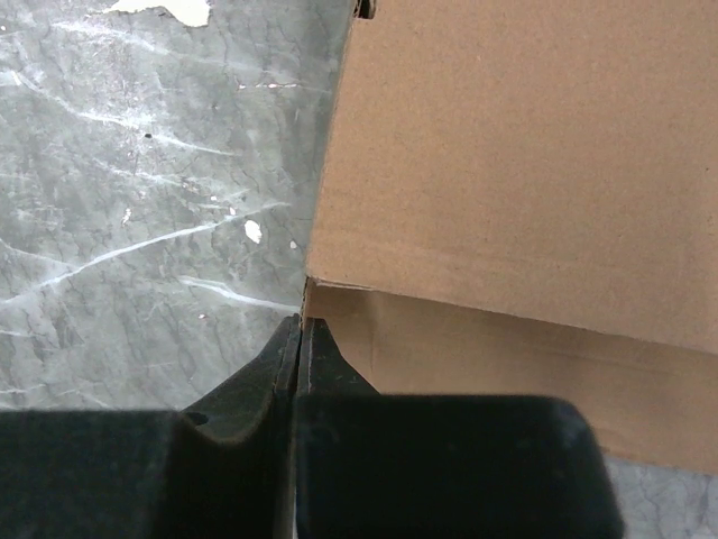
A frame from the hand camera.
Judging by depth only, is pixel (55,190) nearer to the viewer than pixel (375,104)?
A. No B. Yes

A. No

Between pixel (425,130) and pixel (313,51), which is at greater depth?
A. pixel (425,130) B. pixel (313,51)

B. pixel (313,51)

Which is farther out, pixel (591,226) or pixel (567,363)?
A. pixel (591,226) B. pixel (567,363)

B. pixel (567,363)

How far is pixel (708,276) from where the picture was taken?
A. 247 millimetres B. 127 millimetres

B. 127 millimetres

